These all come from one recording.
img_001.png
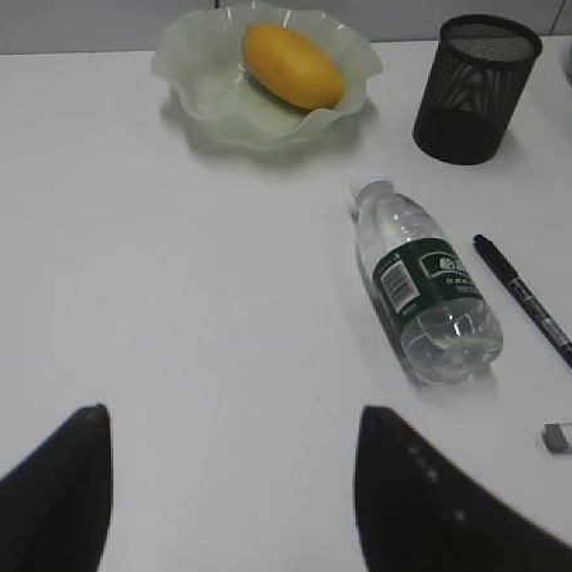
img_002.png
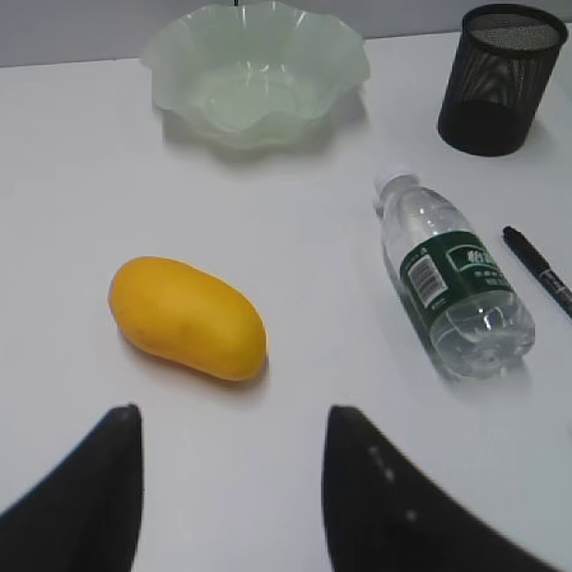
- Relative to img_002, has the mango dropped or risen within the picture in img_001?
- risen
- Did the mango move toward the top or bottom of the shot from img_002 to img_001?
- top
